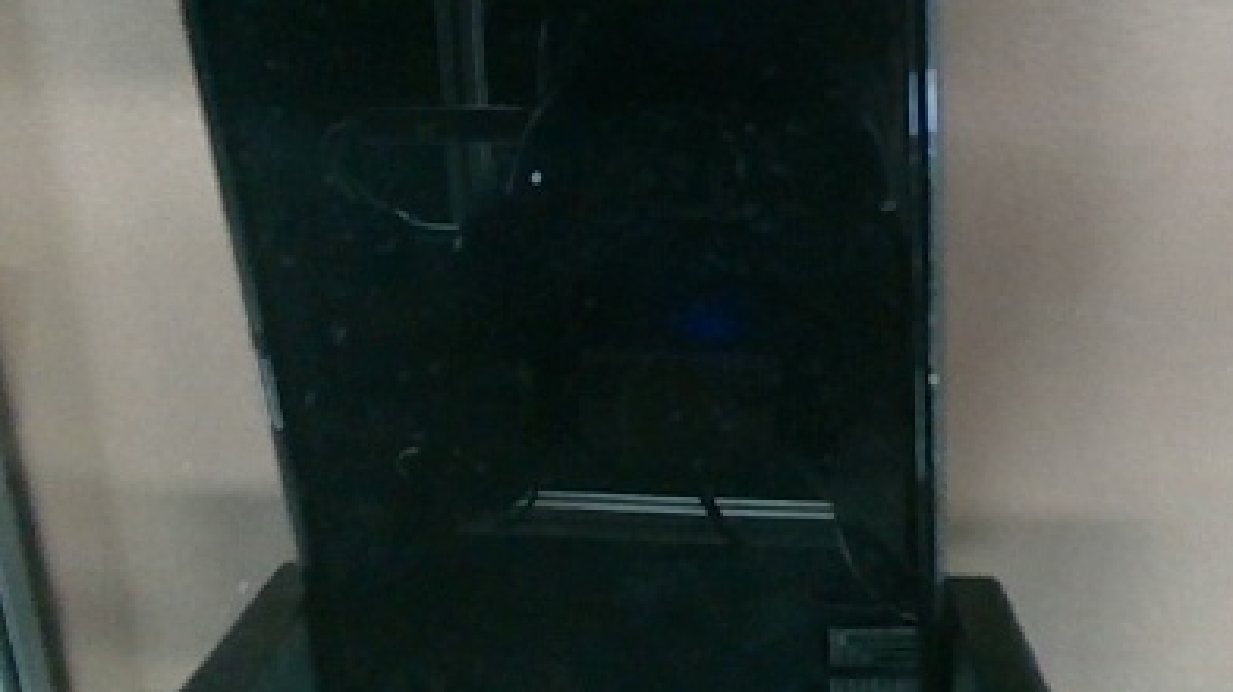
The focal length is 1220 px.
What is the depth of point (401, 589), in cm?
13.3
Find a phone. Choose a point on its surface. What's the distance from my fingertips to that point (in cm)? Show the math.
Where the fingertips would meet: pixel (651, 617), depth ≈ 16.4 cm
Phone: pixel (574, 130), depth ≈ 11.4 cm
Forward = object depth - fingertip depth = 11.4 - 16.4 = -5.0 cm
Right of the fingertips ≈ -0.4 cm
Down from the fingertips ≈ -6.4 cm
Straight-line distance = √(forward² + right² + down²) = √((-5.0)² + (-0.4)² + (-6.4)²) = 8.1 cm
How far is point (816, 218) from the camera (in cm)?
11.7
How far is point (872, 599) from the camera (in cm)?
13.0
